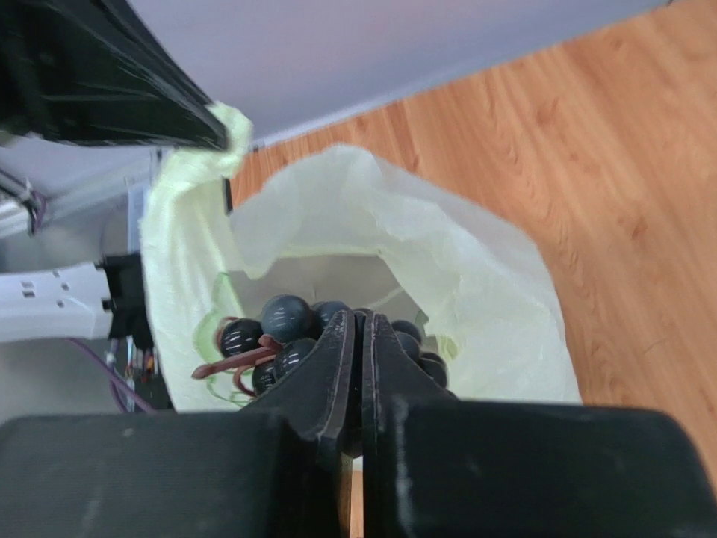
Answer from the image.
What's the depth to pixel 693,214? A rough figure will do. Roughly 0.51 m from the viewpoint.
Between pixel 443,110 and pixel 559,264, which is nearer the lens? It's pixel 559,264.
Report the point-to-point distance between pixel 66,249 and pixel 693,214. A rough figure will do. 0.83 m or so.
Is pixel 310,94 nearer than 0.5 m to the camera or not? no
